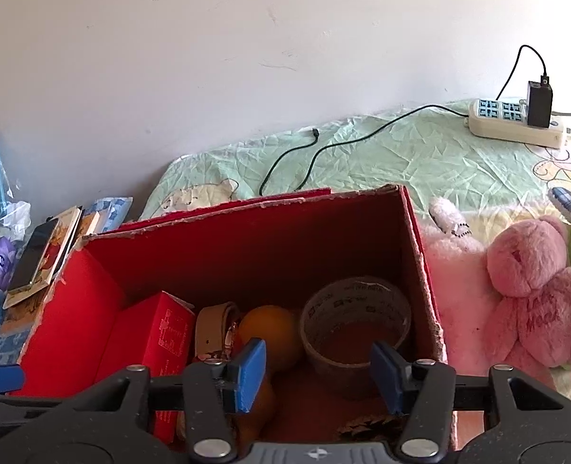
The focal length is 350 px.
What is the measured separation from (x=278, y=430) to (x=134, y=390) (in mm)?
204

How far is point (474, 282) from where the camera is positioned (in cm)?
23.3

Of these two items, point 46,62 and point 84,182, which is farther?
point 84,182

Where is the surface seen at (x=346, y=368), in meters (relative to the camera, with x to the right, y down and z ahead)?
(0.039, 0.089, 0.215)

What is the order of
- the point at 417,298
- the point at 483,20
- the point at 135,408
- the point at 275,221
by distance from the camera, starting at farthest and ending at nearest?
the point at 483,20 > the point at 275,221 > the point at 417,298 > the point at 135,408

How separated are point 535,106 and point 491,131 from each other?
88mm

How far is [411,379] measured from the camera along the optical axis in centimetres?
8.7

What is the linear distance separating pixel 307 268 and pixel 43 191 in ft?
2.539

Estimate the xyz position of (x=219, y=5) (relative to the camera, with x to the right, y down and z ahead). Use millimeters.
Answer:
(-119, -377, 495)

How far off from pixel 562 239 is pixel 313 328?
0.658ft

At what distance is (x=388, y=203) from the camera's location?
0.238 m

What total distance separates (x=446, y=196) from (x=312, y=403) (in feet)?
0.967

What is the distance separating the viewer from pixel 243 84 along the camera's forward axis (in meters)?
0.590

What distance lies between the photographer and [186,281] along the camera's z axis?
1.036 feet

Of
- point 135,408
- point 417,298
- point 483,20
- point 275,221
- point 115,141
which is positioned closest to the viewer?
point 135,408

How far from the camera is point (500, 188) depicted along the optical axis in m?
0.389

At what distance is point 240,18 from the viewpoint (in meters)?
0.511

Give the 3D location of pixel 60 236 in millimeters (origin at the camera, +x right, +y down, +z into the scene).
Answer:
(-407, 2, 542)

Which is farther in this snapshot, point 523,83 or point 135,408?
point 523,83

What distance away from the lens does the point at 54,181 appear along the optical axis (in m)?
0.710

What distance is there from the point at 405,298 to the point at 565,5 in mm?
681

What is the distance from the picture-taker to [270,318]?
264 mm

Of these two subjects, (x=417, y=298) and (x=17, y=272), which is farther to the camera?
(x=17, y=272)
